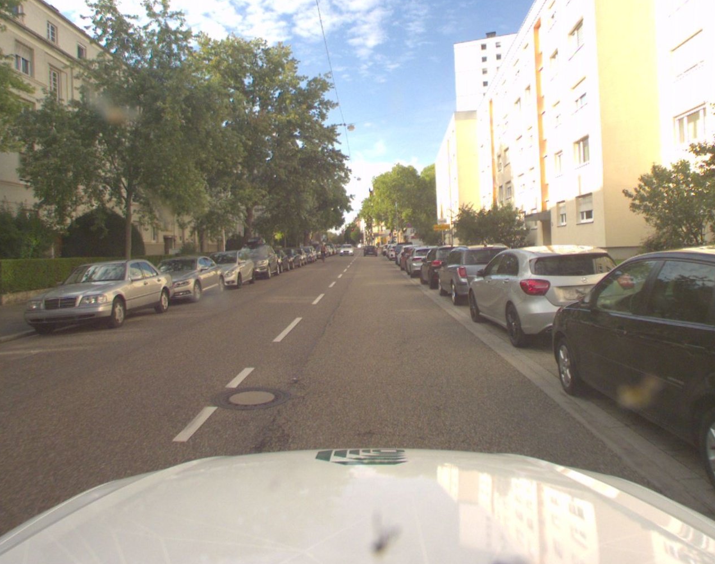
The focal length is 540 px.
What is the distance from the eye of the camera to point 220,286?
63.8ft

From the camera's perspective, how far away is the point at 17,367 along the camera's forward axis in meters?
7.27

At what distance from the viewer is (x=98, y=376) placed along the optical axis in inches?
256

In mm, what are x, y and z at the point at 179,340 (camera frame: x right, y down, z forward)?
(-2895, 912, 8886)

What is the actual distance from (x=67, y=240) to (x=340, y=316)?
2098 cm

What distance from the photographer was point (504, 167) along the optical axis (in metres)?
45.8

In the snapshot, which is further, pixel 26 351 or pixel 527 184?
pixel 527 184

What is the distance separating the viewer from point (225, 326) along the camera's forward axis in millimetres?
10481

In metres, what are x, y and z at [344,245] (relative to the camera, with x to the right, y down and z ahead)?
(-1.81, -5.18, 75.92)

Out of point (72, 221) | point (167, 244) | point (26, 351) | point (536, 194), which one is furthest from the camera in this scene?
point (167, 244)

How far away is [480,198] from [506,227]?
2450cm

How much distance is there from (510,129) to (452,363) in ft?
131

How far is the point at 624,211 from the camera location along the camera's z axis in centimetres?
2364

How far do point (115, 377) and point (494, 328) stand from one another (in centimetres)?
623

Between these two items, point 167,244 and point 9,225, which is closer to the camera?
point 9,225

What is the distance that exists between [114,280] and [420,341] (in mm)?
7002

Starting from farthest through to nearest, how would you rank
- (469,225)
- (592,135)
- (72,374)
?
(469,225), (592,135), (72,374)

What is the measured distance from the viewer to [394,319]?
37.8 feet

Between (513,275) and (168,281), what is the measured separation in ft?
31.1

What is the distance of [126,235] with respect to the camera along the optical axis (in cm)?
2779

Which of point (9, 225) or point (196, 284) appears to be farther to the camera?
point (9, 225)

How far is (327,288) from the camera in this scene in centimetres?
2009

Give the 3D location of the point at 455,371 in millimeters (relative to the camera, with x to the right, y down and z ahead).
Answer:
(1147, 1033, 6512)
